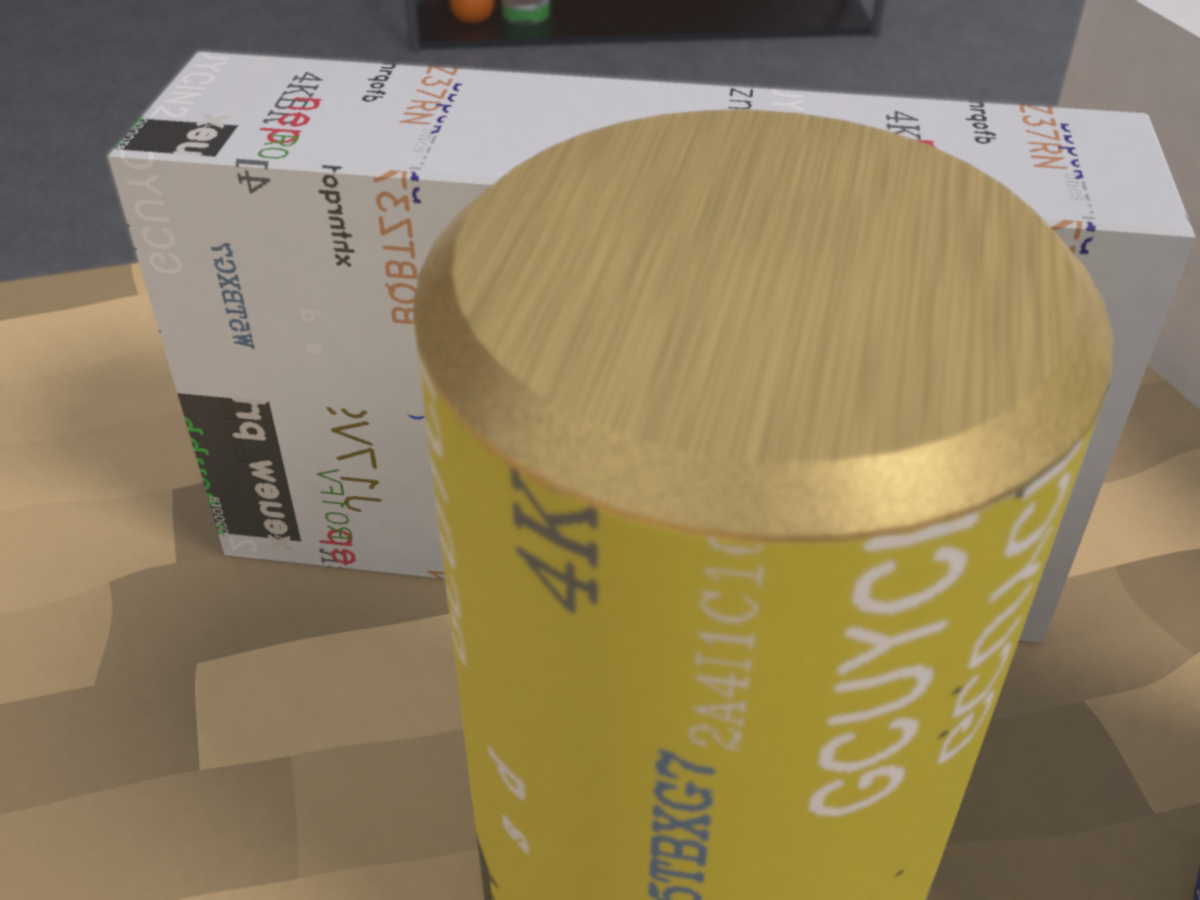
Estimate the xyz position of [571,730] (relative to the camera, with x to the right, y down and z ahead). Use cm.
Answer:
(-0.3, 2.7, 12.2)

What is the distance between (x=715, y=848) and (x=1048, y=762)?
0.114 meters

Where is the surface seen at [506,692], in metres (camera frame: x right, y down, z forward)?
(-0.010, 0.025, 0.128)

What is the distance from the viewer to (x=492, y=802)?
0.490 feet

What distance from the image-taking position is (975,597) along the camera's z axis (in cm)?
10.9

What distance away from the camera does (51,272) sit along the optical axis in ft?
5.603

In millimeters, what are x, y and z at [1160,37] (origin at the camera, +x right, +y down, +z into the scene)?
(123, -90, 274)

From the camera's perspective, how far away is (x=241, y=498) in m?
0.242

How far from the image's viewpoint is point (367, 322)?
20.8cm

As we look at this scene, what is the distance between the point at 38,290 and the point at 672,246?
25.7 centimetres

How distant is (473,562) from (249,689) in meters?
0.127

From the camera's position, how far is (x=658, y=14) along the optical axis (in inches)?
90.72

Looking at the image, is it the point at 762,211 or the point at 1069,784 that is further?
the point at 1069,784

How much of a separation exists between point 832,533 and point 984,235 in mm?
41

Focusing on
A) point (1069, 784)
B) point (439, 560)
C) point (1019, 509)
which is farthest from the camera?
point (439, 560)

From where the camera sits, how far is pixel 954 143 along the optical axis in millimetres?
195

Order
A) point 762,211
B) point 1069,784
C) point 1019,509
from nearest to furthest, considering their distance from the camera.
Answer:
point 1019,509, point 762,211, point 1069,784

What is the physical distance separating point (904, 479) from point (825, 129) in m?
0.054

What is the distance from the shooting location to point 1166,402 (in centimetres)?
29.2

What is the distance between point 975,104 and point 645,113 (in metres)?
0.054

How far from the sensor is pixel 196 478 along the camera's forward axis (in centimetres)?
27.2

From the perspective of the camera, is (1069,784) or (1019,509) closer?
(1019,509)

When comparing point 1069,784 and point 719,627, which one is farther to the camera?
point 1069,784
